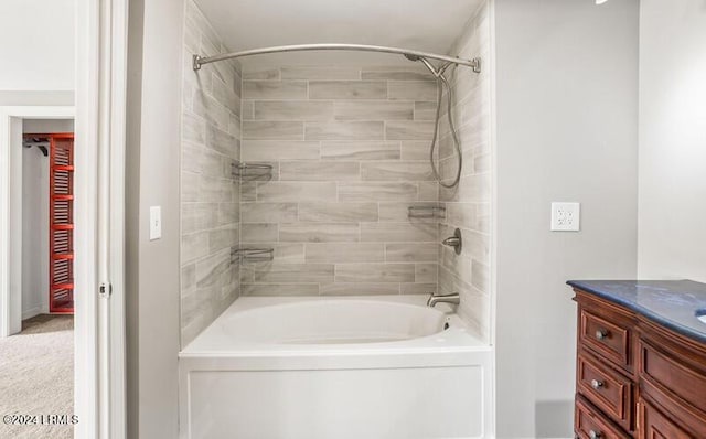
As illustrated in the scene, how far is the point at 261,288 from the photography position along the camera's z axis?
2.77m

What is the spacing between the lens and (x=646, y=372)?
3.53ft

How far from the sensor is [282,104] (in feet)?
8.92

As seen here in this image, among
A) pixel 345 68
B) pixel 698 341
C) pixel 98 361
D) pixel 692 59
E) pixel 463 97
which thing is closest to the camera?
pixel 698 341

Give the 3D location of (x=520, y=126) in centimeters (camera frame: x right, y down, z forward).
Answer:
(79, -44, 176)

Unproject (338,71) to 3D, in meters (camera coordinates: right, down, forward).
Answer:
(-0.11, -1.07, 2.71)

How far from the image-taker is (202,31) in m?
2.02

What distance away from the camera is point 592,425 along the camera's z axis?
1337 millimetres

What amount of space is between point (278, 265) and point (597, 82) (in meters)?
2.20

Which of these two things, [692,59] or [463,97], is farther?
[463,97]

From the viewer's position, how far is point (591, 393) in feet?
4.40

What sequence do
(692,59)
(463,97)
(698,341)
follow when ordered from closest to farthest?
(698,341), (692,59), (463,97)

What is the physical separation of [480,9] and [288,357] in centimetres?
198

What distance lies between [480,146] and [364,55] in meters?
1.12

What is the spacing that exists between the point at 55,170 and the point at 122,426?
1.01 meters

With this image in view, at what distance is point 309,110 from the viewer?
272 cm

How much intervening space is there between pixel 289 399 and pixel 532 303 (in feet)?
3.99

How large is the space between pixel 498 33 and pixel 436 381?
1.66 metres

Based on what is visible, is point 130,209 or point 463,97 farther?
point 463,97

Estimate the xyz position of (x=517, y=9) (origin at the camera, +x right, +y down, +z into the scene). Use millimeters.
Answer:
(778, -991, 1767)

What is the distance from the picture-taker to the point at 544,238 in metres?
1.77

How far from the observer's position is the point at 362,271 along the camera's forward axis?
2.76 m

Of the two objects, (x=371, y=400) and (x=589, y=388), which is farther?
(x=371, y=400)
